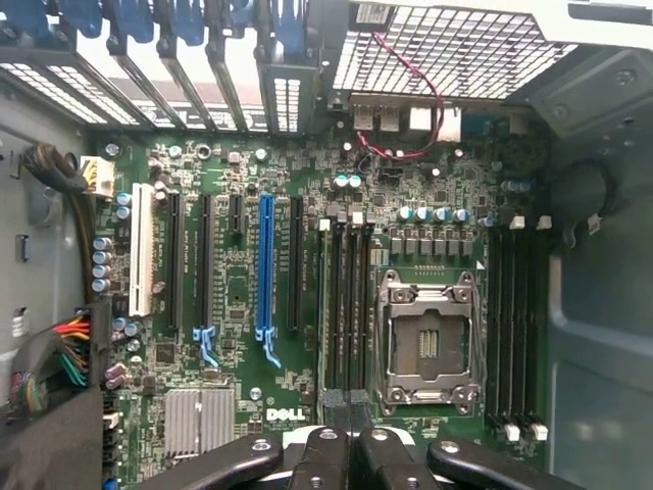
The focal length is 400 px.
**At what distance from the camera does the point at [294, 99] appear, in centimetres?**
Somewhere near 21.1 centimetres.

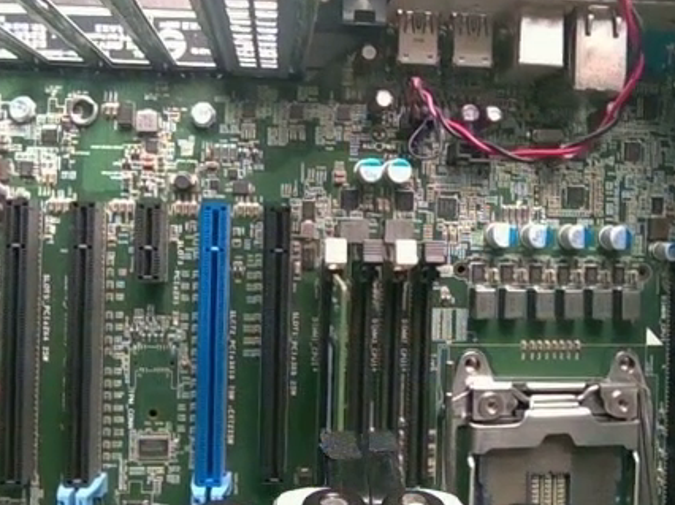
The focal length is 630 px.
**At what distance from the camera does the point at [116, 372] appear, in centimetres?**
Somewhere near 20.7 centimetres.

